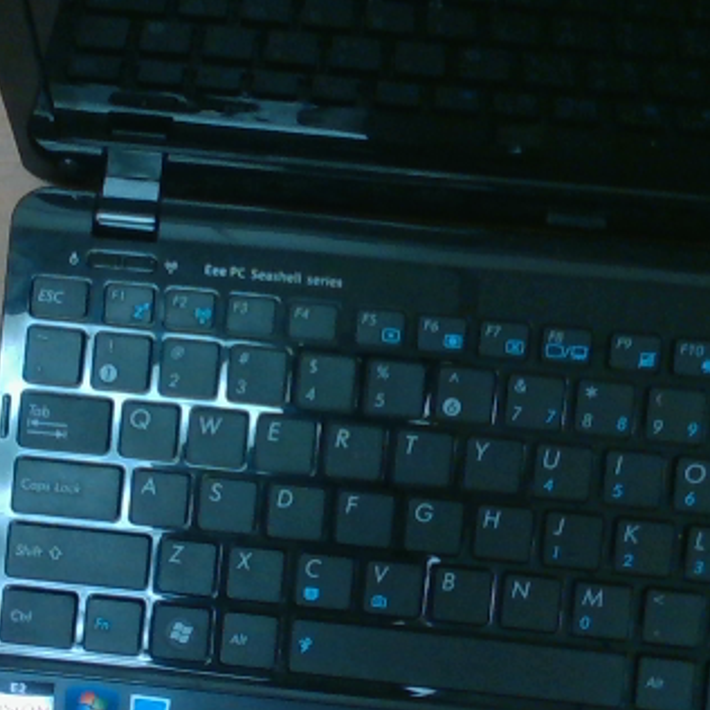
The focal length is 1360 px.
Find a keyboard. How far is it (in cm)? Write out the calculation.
Pixel: (533, 486)
Edge pixels: (450, 700), (493, 264)
Size in pixels = √((493 − 450)² + (700 − 264)²) = 438 px
Physical size ≈ 9.9 cm
Depth = focal length × physical size / size in pixels = 1360 × 9.9 / 438 = 30.7 cm
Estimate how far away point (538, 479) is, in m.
0.310
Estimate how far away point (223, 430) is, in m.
0.310
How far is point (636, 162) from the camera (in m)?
0.321
